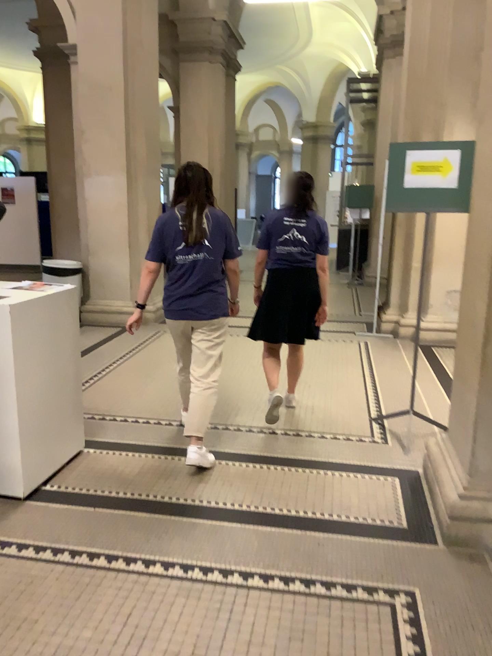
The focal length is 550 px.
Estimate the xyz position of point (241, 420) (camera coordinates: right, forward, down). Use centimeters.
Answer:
(-3, 375, 68)

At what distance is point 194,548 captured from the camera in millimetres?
2348

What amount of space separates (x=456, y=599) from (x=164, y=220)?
2.27 meters

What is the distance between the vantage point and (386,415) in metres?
3.76

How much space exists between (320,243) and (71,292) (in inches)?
62.8

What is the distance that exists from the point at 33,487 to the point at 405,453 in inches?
81.7

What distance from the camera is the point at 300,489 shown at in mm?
2840

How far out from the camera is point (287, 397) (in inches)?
159

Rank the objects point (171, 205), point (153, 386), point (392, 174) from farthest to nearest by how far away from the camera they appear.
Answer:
point (153, 386)
point (392, 174)
point (171, 205)

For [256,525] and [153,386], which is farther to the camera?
[153,386]

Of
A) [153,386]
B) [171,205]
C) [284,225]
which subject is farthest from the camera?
[153,386]

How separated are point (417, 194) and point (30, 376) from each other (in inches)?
94.0

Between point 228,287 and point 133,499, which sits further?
point 228,287

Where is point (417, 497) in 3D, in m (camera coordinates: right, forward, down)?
(0.88, 2.78, 0.90)

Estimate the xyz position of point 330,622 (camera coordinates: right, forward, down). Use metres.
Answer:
(0.31, 1.95, 1.08)

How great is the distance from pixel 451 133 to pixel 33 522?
119 inches

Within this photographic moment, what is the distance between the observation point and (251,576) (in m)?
2.16

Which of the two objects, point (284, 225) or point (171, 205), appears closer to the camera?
point (171, 205)

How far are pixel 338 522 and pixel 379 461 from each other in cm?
70

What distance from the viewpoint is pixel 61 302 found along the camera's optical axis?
2896 mm

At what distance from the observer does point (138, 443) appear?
11.1 ft

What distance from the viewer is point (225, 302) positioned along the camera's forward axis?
308cm

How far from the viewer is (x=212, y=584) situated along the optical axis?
212 cm
